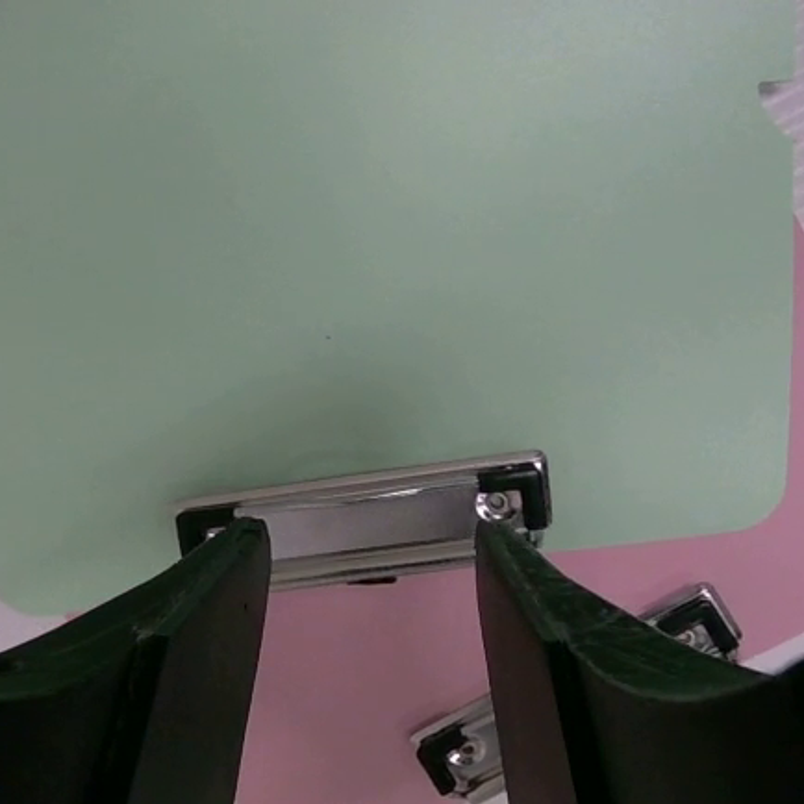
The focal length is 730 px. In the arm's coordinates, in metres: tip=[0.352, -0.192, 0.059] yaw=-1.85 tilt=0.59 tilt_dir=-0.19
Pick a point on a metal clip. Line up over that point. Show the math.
Metal clip: at (375, 527)
Spot straight below the gripper: (385, 471)
Error right in the picture ≈ -0.003 m
Error up in the picture ≈ -0.015 m
Picture right, in the arm's axes = (cos(yaw), sin(yaw)) = (cos(-1.85), sin(-1.85)) = (-0.276, -0.961)
Picture up, in the arm's axes = (-sin(yaw), cos(yaw)) = (0.961, -0.276)
Move = error right × picture right + error up × picture up = -0.003 × (-0.276, -0.961) + (-0.015) × (0.961, -0.276) = (-0.014, 0.007) m
Target = tip + move = (0.352, -0.192) + (-0.014, 0.007) = (0.338, -0.185) m
Distance to move = √((-0.014)² + 0.007²) = 0.016 m
Lined up already (within 0.02 m)? 0.016 < 0.02, so yes
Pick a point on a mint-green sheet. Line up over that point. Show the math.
Mint-green sheet: at (189, 249)
Spot straight below the gripper: (385, 471)
Error right in the picture ≈ -0.045 m
Error up in the picture ≈ 0.056 m
Picture right, in the arm's axes = (cos(yaw), sin(yaw)) = (cos(-1.85), sin(-1.85)) = (-0.276, -0.961)
Picture up, in the arm's axes = (-sin(yaw), cos(yaw)) = (0.961, -0.276)
Move = error right × picture right + error up × picture up = -0.045 × (-0.276, -0.961) + 0.056 × (0.961, -0.276) = (0.066, 0.028) m
Target = tip + move = (0.352, -0.192) + (0.066, 0.028) = (0.418, -0.164) m
Distance to move = √(0.066² + 0.028²) = 0.072 m
Lined up already (within 0.02 m)? 0.072 ≥ 0.02, so no
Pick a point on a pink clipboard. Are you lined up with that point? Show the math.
Pink clipboard: at (362, 662)
Spot straight below the gripper: (385, 471)
Error right in the picture ≈ -0.008 m
Error up in the picture ≈ -0.059 m
Picture right, in the arm's axes = (cos(yaw), sin(yaw)) = (cos(-1.85), sin(-1.85)) = (-0.276, -0.961)
Picture up, in the arm's axes = (-sin(yaw), cos(yaw)) = (0.961, -0.276)
Move = error right × picture right + error up × picture up = -0.008 × (-0.276, -0.961) + (-0.059) × (0.961, -0.276) = (-0.054, 0.024) m
Target = tip + move = (0.352, -0.192) + (-0.054, 0.024) = (0.298, -0.168) m
Distance to move = √((-0.054)² + 0.024²) = 0.059 m
Lined up (within 0.02 m)? 0.059 ≥ 0.02, so no
